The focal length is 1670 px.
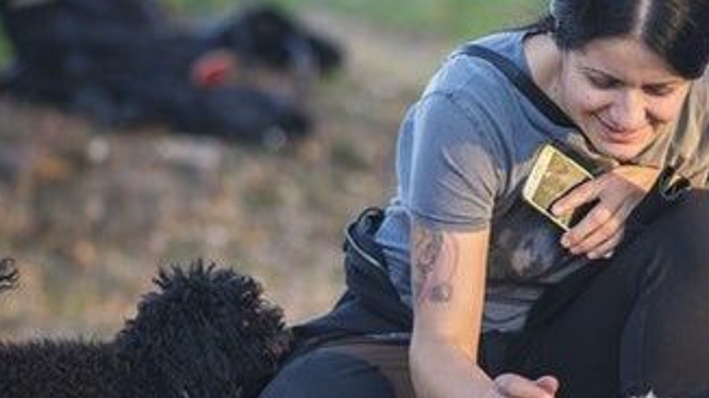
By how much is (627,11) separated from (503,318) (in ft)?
3.58

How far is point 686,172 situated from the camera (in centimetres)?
456

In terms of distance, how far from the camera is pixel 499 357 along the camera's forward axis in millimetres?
4629

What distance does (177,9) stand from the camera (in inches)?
777

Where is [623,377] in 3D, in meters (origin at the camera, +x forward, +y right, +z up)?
(4.32, 0.70, -0.46)

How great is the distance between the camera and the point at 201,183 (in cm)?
1365

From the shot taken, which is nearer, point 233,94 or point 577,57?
point 577,57

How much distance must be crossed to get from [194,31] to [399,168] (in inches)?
429

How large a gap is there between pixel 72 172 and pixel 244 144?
159cm

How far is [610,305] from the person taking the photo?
447 centimetres

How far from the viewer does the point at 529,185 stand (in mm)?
4346

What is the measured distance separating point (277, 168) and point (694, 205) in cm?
993

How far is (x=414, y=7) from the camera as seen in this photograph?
2135 centimetres

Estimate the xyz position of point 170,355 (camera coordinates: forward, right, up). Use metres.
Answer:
(4.74, -0.51, -0.44)

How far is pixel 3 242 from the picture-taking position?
12689 mm

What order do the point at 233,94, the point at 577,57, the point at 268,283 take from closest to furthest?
the point at 577,57 → the point at 268,283 → the point at 233,94

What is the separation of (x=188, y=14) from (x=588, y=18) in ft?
52.4

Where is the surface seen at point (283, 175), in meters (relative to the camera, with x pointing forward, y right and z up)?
(14.10, -0.58, 0.20)

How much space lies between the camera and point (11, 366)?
179 inches

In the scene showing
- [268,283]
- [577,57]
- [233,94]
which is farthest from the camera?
[233,94]

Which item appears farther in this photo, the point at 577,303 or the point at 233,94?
the point at 233,94

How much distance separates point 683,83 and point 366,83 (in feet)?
41.1
